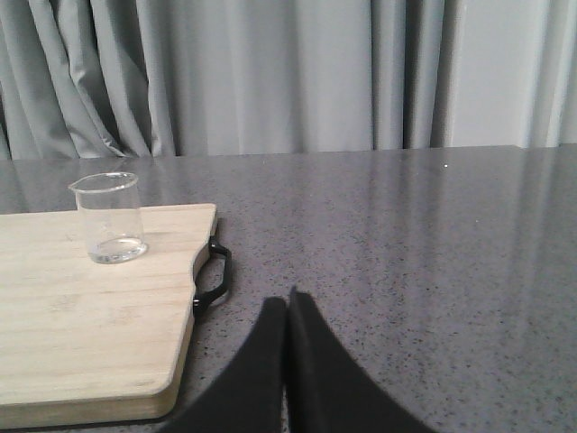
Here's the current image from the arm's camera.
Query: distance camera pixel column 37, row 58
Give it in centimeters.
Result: Approx. 71.8 cm
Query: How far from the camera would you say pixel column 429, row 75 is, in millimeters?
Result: Approx. 728 mm
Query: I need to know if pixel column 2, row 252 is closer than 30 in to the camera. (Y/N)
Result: Y
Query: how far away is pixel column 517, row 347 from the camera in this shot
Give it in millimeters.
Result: Approx. 263 mm
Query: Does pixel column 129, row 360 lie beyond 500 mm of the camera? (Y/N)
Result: N
